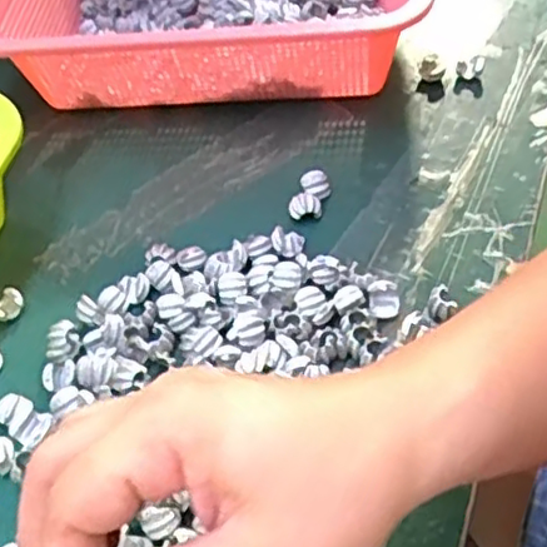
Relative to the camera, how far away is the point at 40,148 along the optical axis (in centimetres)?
46.1

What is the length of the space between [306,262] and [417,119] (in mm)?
132

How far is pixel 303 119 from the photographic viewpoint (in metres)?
0.448

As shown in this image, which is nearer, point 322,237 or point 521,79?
point 322,237

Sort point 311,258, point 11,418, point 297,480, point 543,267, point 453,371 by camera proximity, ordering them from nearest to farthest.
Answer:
point 297,480
point 453,371
point 543,267
point 11,418
point 311,258

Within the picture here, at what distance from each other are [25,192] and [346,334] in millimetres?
214

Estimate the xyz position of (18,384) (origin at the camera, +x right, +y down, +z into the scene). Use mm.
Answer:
(-120, 52, 353)

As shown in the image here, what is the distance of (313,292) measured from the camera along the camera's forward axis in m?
0.364

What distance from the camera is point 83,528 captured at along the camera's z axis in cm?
20.1

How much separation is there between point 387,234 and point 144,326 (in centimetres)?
13.3

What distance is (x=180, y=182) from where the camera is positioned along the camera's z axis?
0.431 meters

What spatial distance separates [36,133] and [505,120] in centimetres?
28.7

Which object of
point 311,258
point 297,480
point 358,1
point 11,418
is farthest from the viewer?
point 358,1

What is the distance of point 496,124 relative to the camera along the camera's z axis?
1.414 ft

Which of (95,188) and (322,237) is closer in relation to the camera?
(322,237)

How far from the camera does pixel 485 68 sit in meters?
0.455

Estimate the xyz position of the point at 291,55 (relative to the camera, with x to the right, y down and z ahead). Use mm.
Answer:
(10, -122, 414)

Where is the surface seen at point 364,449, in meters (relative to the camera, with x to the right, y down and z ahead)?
(0.024, 0.047, 0.203)

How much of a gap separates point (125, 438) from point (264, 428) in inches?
1.44

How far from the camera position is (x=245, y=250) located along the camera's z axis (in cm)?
38.2

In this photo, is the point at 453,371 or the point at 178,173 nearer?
the point at 453,371

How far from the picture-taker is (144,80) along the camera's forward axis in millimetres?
468

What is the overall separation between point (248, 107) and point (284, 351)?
179mm
